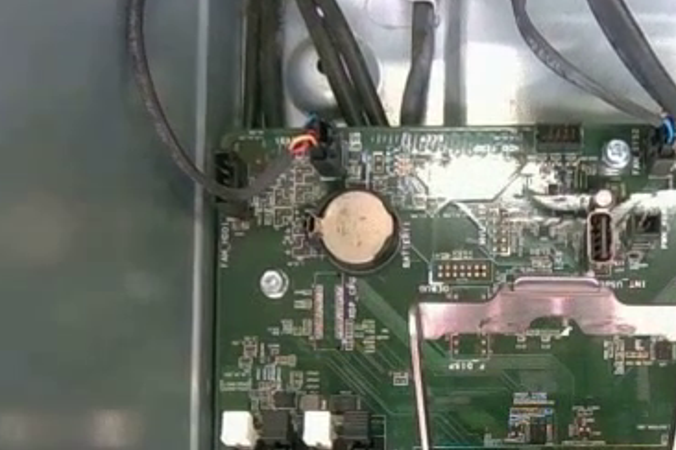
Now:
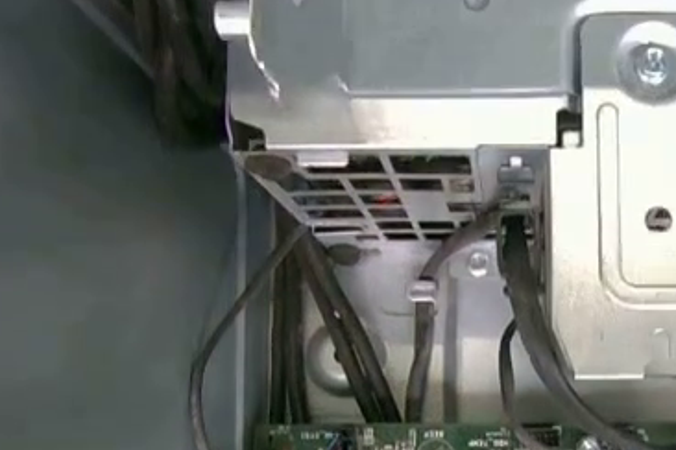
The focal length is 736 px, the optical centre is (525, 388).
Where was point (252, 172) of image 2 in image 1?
out of view
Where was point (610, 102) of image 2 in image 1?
out of view
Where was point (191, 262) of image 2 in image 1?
out of view
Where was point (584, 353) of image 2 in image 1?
out of view
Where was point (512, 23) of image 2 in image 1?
out of view
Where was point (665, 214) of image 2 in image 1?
out of view
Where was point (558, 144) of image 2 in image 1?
out of view
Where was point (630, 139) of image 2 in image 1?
out of view
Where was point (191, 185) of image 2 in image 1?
out of view
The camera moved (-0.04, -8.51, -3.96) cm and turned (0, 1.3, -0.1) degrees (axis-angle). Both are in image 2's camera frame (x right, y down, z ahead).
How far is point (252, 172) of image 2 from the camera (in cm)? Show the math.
Same point in image 1: out of view, so can't triangulate
Estimated depth ≈ 17.7 cm
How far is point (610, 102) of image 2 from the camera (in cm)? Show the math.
Same point in image 1: out of view, so can't triangulate
Estimated depth ≈ 16.5 cm
